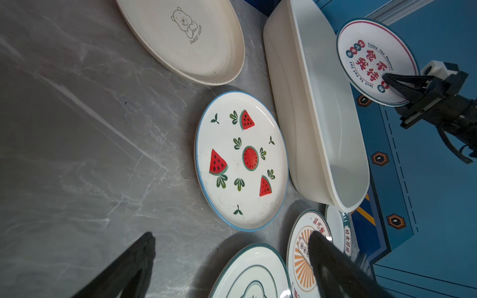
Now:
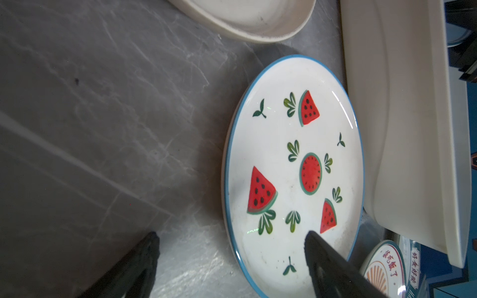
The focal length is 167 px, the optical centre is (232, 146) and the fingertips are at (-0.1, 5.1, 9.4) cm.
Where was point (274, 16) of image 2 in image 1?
[222, 70]
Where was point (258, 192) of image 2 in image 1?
[216, 163]
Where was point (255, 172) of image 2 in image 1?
[213, 152]
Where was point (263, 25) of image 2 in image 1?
[215, 76]
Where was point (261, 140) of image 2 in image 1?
[216, 135]
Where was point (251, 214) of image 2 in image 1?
[212, 174]
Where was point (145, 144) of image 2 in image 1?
[155, 133]
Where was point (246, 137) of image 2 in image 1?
[207, 132]
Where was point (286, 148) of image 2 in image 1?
[232, 141]
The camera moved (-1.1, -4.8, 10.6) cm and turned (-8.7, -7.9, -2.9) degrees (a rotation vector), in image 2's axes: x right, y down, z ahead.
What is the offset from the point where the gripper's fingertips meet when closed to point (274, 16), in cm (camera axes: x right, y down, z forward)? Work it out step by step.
Match in image 1: (222, 70)
Lens distortion: small
Corrected for the turn = (222, 70) rotated by (8.7, 7.9, 2.9) degrees = (250, 37)
Parallax in x = 250 - 274 = -24 px
Pixels from centre = 250 - 232 = 18 px
Depth = (focal length * move right - pixels from centre * move ahead) / parallax = (167 * (-1.1) - 18 * 10.6) / (-24) = (-183.7 - 190.8) / (-24) = -374.5 / (-24) = 15.6 cm
Right of the camera: about 3.9 cm
Down from the camera: about -11.4 cm
Offset = (right, down, depth) - fingertips = (3.9, -11.4, 15.6) - (-0.1, 5.1, 9.4) = (4.0, -16.5, 6.2) cm
Would closing now pinch that exact spot? no
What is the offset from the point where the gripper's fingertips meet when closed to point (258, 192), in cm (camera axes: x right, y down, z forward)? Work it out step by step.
Match in image 1: (216, 163)
Lens distortion: small
Corrected for the turn = (216, 163) rotated by (8.7, 7.9, 2.9) degrees = (239, 137)
Parallax in y = 137 - 192 = -55 px
Pixels from centre = 137 - 146 = -9 px
Depth = (focal length * move down - pixels from centre * move ahead) / parallax = (167 * (-4.8) - (-9) * 10.6) / (-55) = (-801.6 - (-95.4)) / (-55) = -706.2 / (-55) = 12.8 cm
Right of the camera: about 2.0 cm
Down from the camera: about 3.3 cm
Offset = (right, down, depth) - fingertips = (2.0, 3.3, 12.8) - (-0.1, 5.1, 9.4) = (2.1, -1.8, 3.4) cm
Would closing now pinch that exact spot? no
